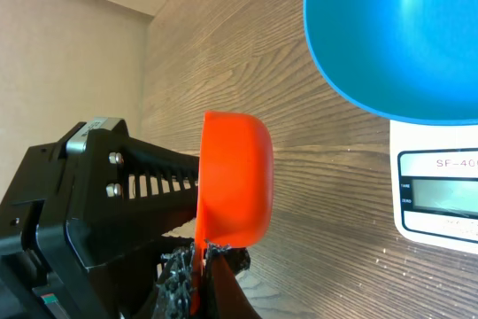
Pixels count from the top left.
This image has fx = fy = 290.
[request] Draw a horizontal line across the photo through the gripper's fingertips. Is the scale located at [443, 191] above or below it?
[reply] The scale located at [443, 191] appears above the gripper's fingertips in the photo.
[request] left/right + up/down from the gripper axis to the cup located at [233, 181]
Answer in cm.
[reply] Move the gripper 1.0 cm right and 2.3 cm up.
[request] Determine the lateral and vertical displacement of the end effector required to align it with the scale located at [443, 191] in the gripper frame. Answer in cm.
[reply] You'd move 14.9 cm right and 2.2 cm down.
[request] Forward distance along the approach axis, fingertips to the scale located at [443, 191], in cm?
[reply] The scale located at [443, 191] is 8.3 cm ahead.
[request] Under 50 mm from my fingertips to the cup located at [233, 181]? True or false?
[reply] true
